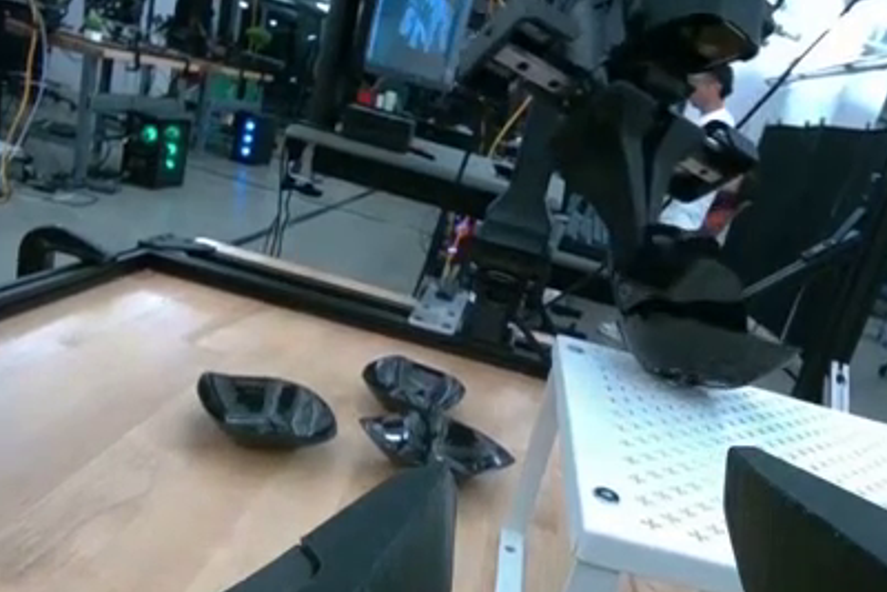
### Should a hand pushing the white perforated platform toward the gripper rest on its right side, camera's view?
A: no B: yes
B

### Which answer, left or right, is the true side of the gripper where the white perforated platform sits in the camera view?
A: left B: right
B

